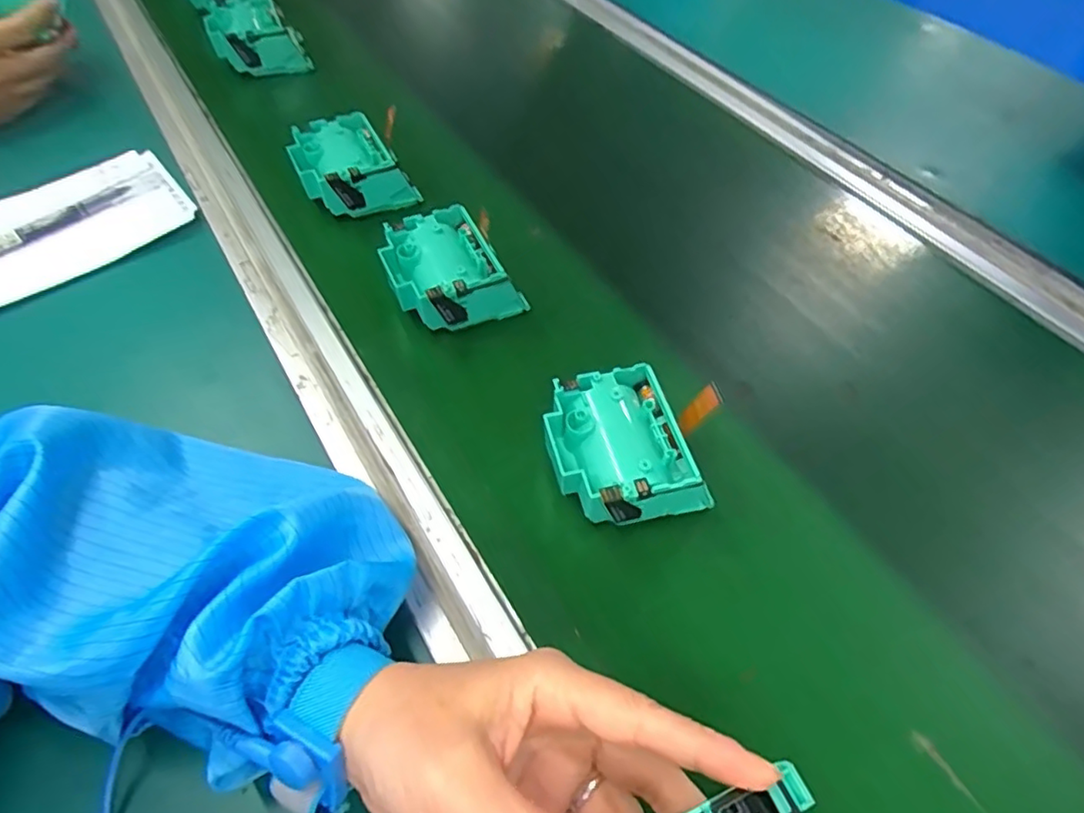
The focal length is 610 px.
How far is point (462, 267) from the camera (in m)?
0.373
